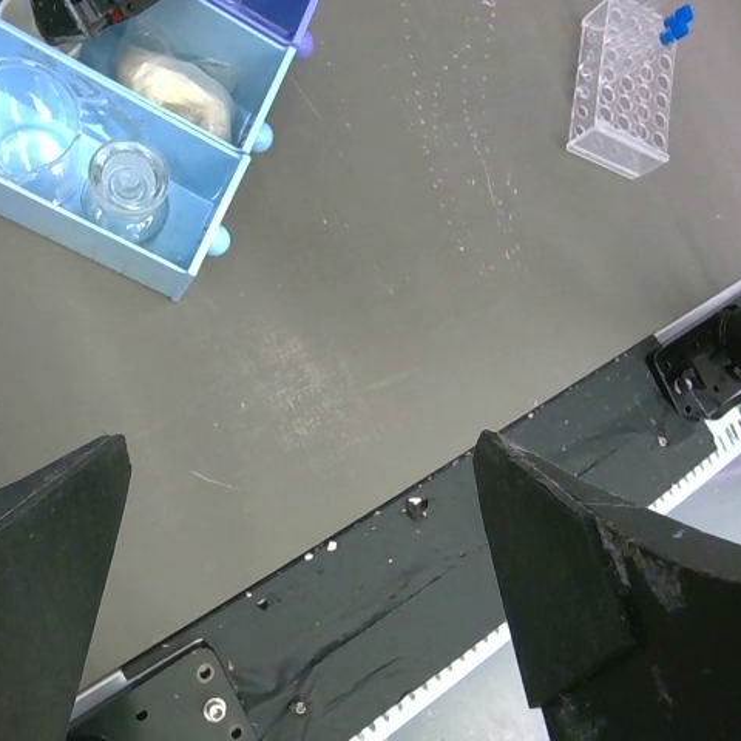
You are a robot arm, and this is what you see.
Query: How far forward until the jaws are level with the black rail near (411, 616)? A rough figure will do.
Result: 2 in
Query: Where's the black rail near (411, 616) relative to the claw, left or right?
Result: right
